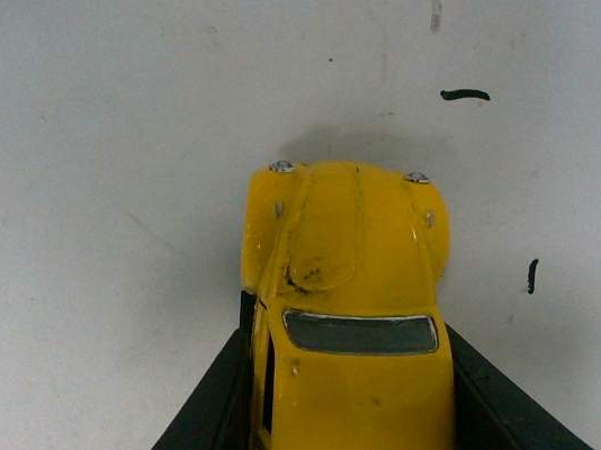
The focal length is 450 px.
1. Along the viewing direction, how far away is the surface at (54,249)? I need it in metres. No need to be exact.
About 0.10m from the camera.
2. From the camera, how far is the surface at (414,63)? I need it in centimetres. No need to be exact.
Around 12cm.
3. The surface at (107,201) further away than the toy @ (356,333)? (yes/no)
Yes.
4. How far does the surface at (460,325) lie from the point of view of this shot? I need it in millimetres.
It's roughly 122mm from the lens.
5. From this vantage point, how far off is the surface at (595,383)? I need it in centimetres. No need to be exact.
The depth is 13cm.
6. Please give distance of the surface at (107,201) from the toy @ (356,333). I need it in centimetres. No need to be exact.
Roughly 7cm.
